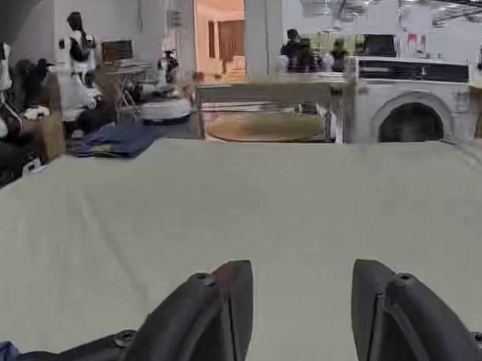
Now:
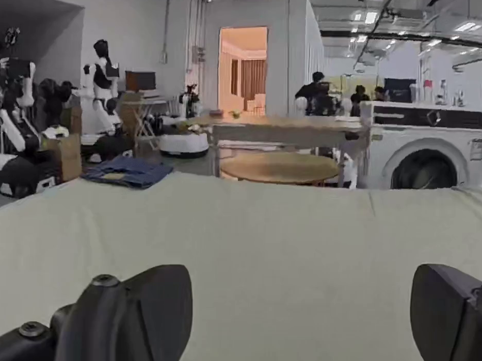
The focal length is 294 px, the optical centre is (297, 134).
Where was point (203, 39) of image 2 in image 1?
[178, 3]
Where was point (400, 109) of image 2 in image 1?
[385, 63]
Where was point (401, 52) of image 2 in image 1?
[380, 8]
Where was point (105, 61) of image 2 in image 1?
[80, 34]
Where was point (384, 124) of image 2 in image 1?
[369, 78]
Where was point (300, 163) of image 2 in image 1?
[286, 121]
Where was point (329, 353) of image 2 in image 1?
[343, 311]
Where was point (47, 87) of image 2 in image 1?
[23, 68]
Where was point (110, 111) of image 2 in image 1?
[88, 84]
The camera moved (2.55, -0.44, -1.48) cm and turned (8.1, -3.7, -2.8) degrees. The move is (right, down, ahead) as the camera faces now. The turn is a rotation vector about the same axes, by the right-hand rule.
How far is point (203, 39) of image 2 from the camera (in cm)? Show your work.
In image 1: (178, 3)
Lens distortion: too large to triangulate
Depth by eye: about 632.9 cm
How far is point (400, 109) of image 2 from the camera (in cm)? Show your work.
In image 1: (385, 63)
Lens distortion: too large to triangulate
Depth by eye: about 130.7 cm
